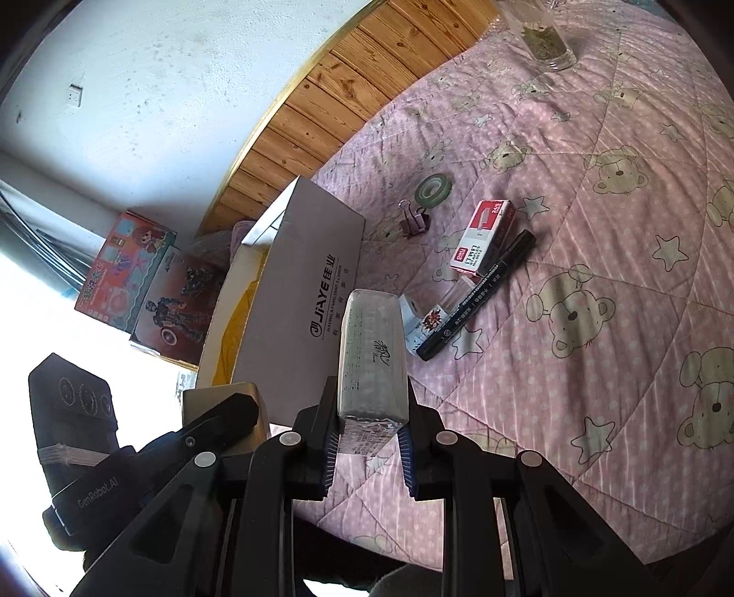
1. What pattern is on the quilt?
It has teddy bears, stars and small pale dots on pink.
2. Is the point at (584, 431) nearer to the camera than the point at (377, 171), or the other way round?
The point at (584, 431) is closer to the camera.
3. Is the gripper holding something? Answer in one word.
Yes
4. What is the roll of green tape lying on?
the pink quilt
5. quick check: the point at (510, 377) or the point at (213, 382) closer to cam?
The nearer one is the point at (510, 377).
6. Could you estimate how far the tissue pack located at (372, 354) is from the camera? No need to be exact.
4 inches or so.
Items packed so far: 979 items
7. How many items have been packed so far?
979 items
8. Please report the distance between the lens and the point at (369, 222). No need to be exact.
About 16 inches.
